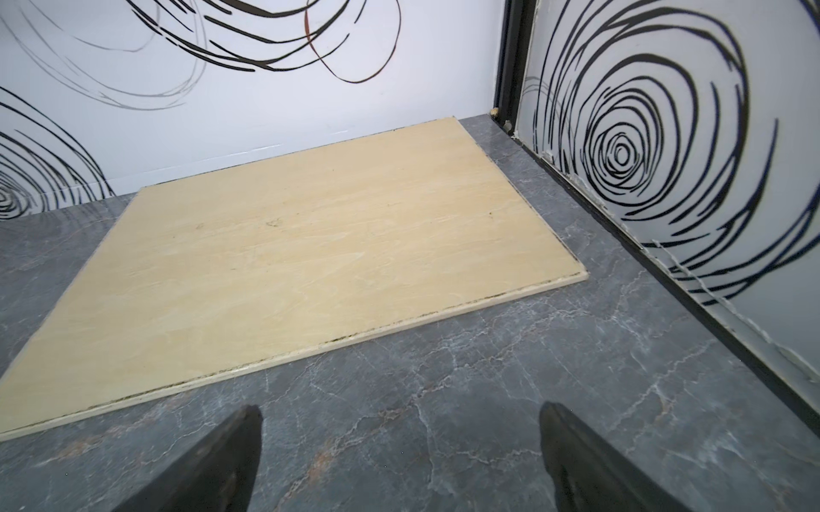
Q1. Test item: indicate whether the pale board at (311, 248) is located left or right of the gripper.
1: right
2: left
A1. 2

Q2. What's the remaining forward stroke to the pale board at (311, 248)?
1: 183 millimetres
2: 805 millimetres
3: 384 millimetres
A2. 1

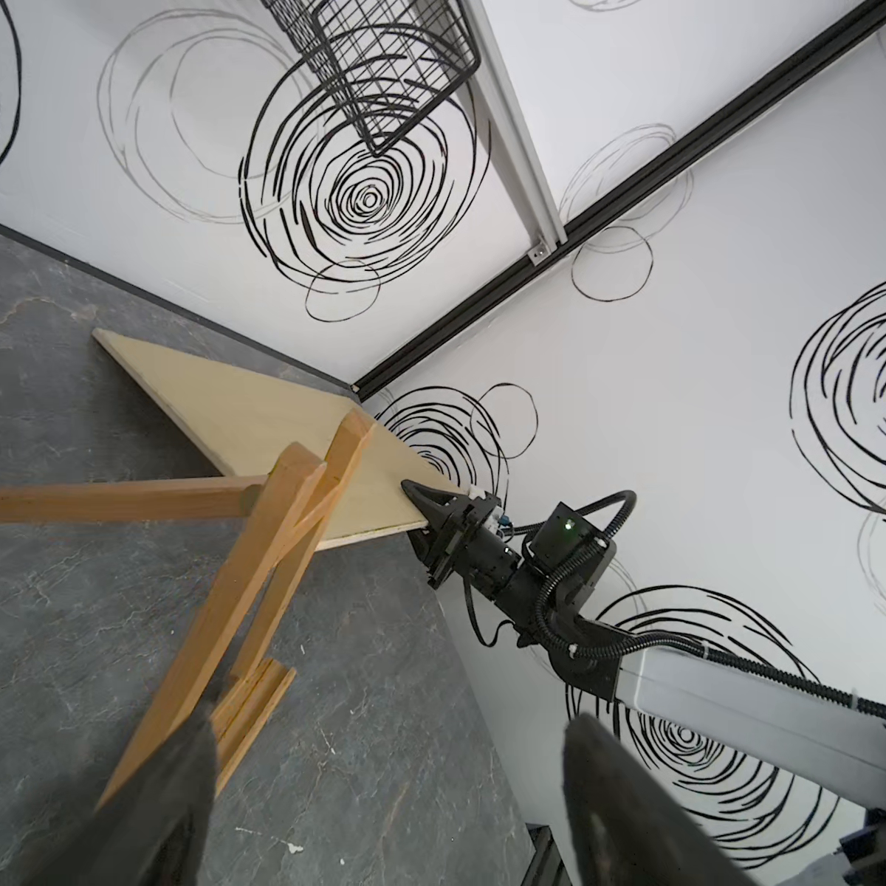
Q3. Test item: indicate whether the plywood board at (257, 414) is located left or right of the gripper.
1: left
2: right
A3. 1

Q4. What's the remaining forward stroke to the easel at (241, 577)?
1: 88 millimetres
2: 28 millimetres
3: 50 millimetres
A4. 1

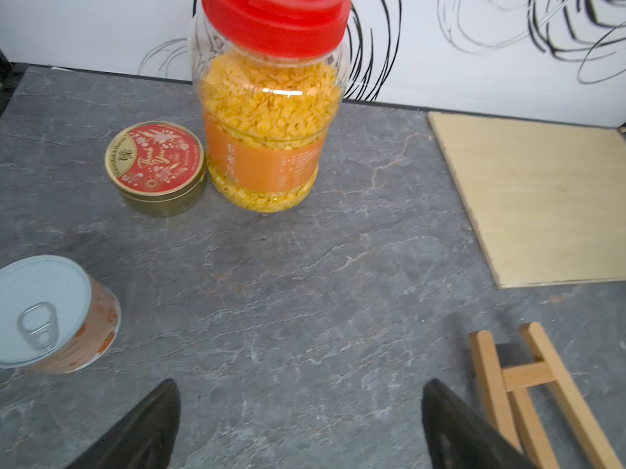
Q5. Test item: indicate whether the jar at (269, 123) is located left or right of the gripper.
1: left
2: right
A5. 1

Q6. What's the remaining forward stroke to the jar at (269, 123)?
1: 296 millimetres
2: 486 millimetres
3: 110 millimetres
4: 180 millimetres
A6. 4

